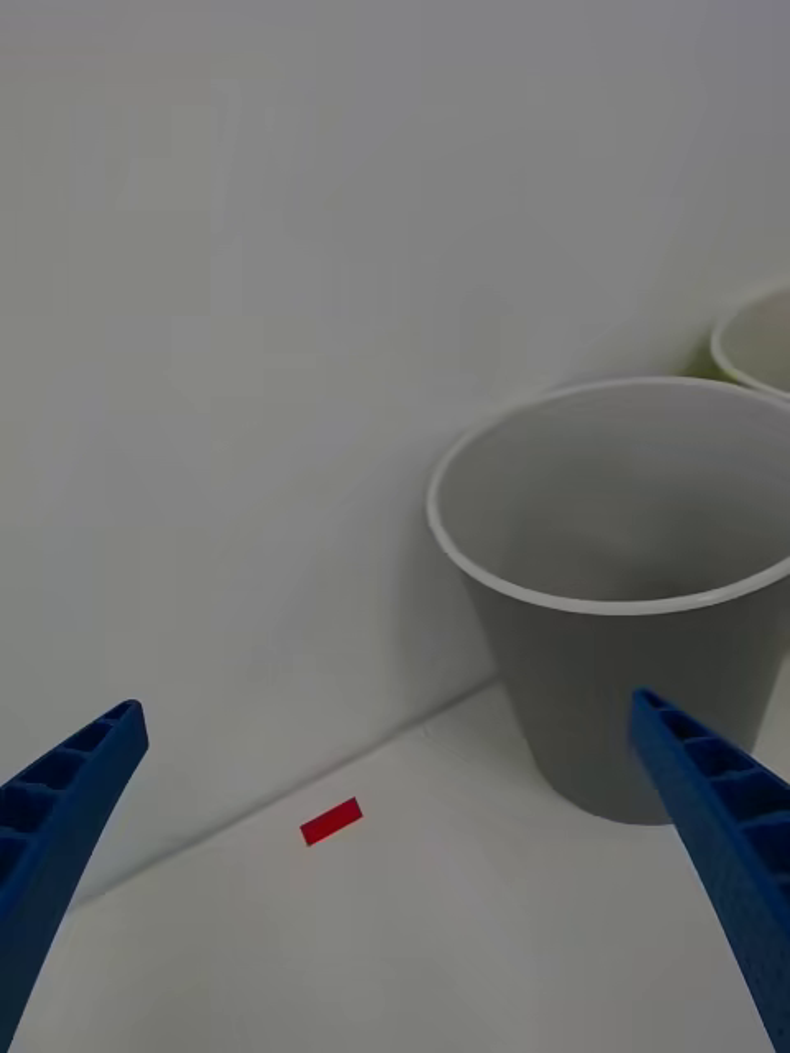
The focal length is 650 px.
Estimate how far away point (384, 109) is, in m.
0.312
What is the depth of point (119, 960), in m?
0.443
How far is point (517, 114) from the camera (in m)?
0.339
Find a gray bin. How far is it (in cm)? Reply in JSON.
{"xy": [634, 660], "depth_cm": 30.0}
